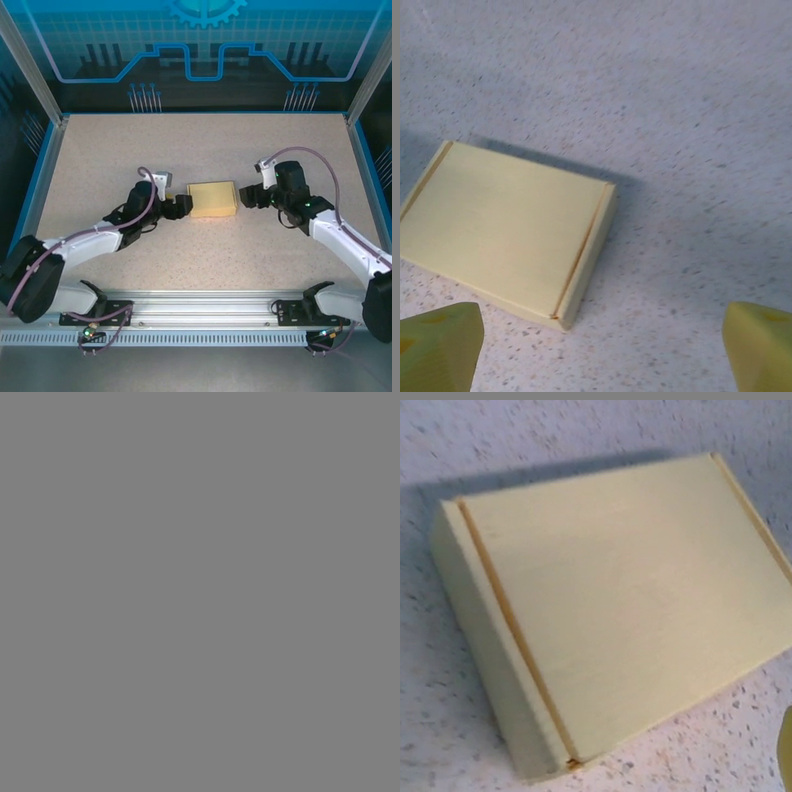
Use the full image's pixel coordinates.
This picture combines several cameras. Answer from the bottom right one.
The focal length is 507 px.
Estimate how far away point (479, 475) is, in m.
0.244
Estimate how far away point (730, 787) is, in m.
0.228
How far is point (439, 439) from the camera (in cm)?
24.3
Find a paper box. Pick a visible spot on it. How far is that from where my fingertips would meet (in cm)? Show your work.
Where the fingertips would meet: at (582, 730), depth ≈ 9.3 cm
Paper box: at (627, 604), depth ≈ 19.4 cm
Forward = object depth - fingertip depth = 19.4 - 9.3 = 10.1 cm
Right of the fingertips ≈ 1.9 cm
Down from the fingertips ≈ -1.1 cm
Distance = sqrt(forward^2 + right^2 + down^2) = sqrt(10.1^2 + 1.9^2 + (-1.1)^2) = 10.3 cm
